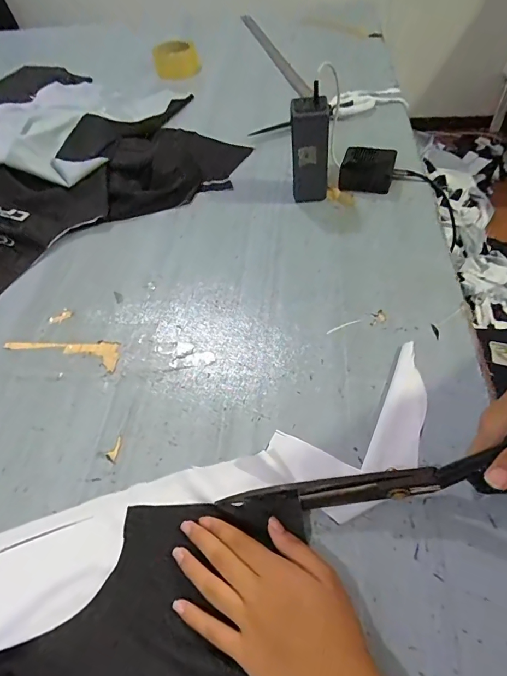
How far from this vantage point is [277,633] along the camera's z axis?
270 millimetres

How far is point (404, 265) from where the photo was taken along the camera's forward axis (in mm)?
517

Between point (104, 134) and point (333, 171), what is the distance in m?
0.399

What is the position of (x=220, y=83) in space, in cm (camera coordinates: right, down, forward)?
(-7.7, -59.0, 93.3)

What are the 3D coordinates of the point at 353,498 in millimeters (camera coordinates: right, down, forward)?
(83, 135, 337)

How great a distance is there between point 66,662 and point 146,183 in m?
0.601

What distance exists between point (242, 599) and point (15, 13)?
2570 millimetres

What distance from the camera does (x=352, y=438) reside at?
380 millimetres

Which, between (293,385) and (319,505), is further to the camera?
(293,385)

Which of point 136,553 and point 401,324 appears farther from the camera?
point 401,324

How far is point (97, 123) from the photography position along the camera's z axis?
2.307 feet

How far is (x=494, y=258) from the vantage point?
1399 millimetres

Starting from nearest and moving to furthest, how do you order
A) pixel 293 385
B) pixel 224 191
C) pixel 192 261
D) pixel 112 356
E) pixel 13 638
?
pixel 13 638 < pixel 293 385 < pixel 112 356 < pixel 192 261 < pixel 224 191

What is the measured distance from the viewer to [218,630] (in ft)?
0.950

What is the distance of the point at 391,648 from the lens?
284mm

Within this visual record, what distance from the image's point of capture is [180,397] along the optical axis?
0.424 meters

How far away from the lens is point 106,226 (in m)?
0.601

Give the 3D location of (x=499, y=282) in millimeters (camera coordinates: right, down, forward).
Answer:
(812, -185, 1330)

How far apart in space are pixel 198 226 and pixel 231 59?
0.610m

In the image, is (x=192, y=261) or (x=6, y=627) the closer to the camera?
(x=6, y=627)

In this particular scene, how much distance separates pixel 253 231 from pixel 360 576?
44.0cm

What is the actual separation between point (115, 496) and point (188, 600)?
0.372 feet

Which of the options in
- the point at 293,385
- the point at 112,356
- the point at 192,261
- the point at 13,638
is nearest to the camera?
the point at 13,638
